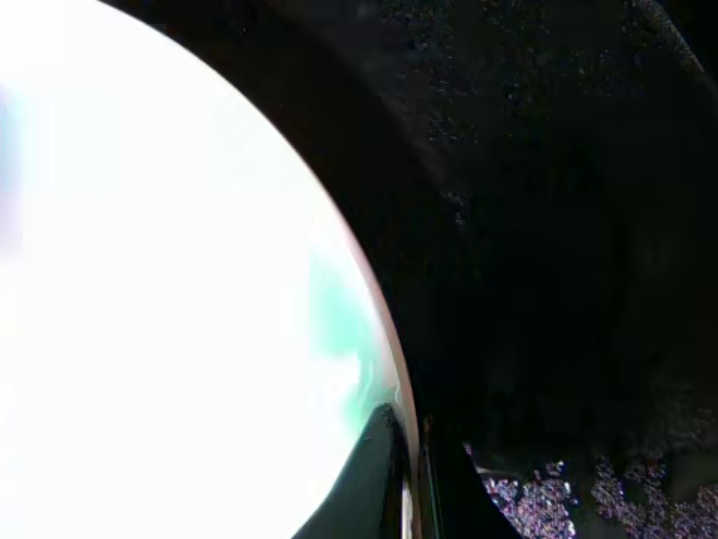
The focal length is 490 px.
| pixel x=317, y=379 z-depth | 10.0 cm |
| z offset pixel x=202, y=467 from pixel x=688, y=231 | 3.4 cm |
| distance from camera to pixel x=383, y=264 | 9.2 cm |
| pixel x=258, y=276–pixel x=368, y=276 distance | 2.4 cm |
